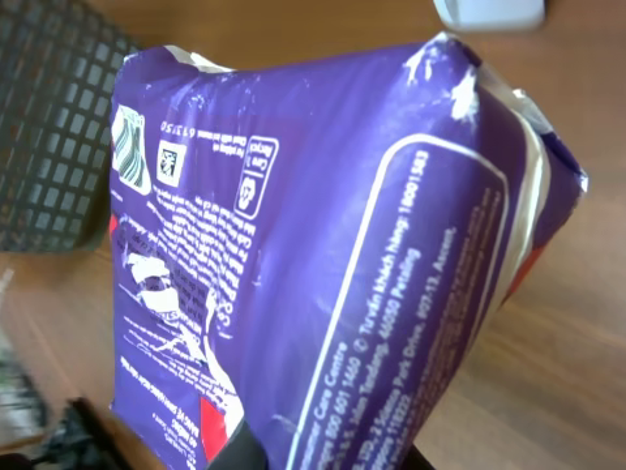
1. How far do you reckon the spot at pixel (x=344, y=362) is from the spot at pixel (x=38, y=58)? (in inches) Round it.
24 in
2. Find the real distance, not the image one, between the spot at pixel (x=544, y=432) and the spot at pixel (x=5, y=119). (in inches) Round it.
25 in
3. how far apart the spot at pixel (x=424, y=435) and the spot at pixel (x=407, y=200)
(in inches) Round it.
13 in
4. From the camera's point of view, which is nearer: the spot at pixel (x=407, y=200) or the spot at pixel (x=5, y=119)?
the spot at pixel (x=407, y=200)
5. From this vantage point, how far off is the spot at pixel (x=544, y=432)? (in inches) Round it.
11 in
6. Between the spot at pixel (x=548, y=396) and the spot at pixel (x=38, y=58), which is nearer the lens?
the spot at pixel (x=548, y=396)
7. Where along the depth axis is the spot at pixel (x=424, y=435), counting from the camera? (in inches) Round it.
13 in
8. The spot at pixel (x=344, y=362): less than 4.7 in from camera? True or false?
true
